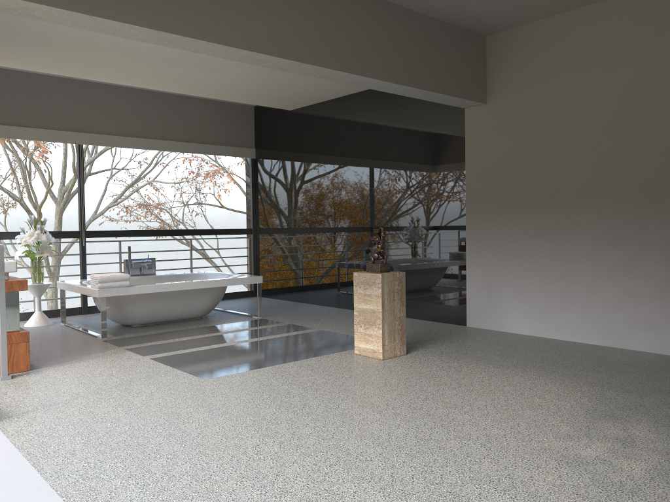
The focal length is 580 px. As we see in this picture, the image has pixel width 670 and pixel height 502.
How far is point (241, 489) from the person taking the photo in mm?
2391

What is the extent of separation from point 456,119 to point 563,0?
159 cm

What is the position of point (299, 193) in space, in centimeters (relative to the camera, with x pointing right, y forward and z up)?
(-50, 829, 74)

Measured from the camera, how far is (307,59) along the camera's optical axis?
4379 millimetres

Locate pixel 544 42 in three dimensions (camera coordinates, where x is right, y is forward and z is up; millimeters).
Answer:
(1957, 5431, 1902)

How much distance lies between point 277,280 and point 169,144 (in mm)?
2519

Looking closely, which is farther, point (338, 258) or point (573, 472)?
point (338, 258)

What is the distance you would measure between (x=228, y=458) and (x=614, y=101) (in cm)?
429

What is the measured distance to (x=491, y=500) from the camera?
2.26 meters

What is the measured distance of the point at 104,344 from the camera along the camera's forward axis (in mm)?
5477

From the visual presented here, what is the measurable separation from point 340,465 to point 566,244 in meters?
3.57

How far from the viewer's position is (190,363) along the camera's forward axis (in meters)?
4.65

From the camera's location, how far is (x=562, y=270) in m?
5.37

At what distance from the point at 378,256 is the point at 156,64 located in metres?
3.15

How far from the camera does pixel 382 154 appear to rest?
7.04 meters

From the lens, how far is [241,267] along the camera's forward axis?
36.3 feet

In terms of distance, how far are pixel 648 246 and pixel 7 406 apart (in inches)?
192

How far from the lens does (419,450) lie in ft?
9.11

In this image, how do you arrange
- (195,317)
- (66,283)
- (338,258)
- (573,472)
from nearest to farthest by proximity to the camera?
(573,472) → (66,283) → (195,317) → (338,258)

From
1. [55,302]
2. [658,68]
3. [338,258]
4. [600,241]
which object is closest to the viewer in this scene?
[658,68]

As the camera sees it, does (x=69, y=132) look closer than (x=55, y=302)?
Yes

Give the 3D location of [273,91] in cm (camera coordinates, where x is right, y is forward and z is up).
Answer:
(-77, 721, 192)
